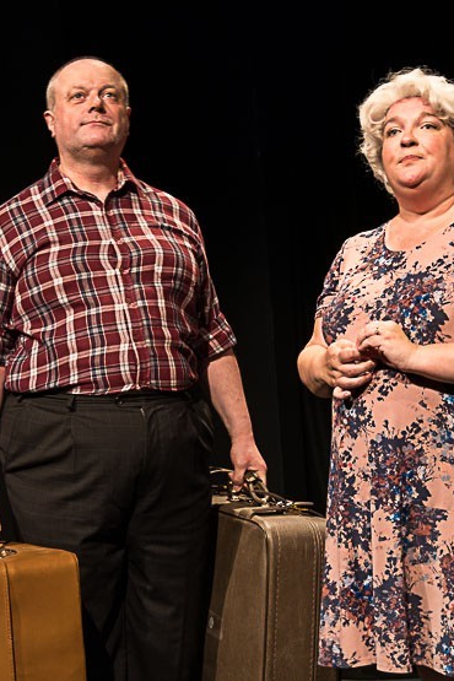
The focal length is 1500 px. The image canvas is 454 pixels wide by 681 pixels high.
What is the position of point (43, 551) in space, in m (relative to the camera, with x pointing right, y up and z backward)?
(-0.33, -0.38, -2.70)

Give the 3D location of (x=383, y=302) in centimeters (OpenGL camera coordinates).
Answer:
(27, 7, -262)

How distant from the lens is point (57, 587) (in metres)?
2.66

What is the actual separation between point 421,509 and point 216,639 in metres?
0.67

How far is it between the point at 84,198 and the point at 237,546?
76 centimetres

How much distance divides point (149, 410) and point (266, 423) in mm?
2527

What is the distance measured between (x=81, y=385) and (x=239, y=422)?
0.42 meters

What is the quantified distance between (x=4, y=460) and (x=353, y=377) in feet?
2.59

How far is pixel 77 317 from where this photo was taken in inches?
115

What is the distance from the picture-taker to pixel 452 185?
8.74ft

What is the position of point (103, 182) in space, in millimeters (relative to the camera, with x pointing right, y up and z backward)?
(-248, 318, -3048)

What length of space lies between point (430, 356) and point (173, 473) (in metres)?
0.69

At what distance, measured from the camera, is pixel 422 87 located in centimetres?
265

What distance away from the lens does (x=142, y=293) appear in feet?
9.73

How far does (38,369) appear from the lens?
9.55 ft

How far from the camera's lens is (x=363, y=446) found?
2602 millimetres

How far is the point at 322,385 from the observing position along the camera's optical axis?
2.72 m

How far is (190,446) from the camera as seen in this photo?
297 cm
